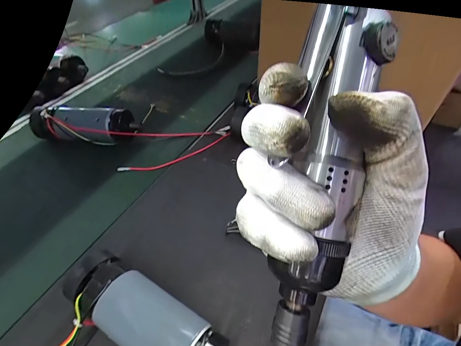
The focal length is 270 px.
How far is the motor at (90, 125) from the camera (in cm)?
60.3
